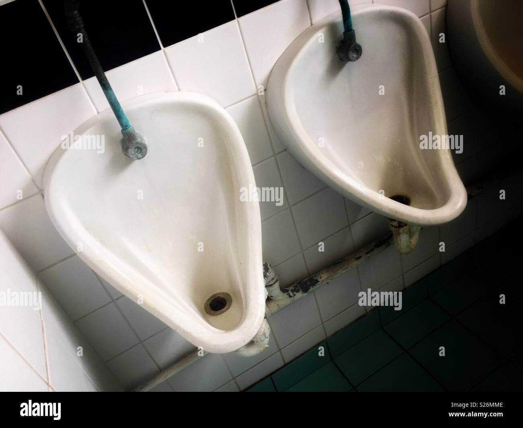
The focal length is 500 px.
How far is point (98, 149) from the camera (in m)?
0.745
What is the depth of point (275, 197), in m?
0.946
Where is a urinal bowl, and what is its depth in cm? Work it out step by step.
Location: (167, 217)
Opposite edges: (107, 111), (243, 345)
Size in the image = sqrt((243 - 107)**2 + (345 - 111)**2) = 271 px
True size ~ 42.0 cm
Depth = focal length * true size / size in the image = 500 * 42.0 / 271 = 77.5 cm
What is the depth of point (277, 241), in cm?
99.2
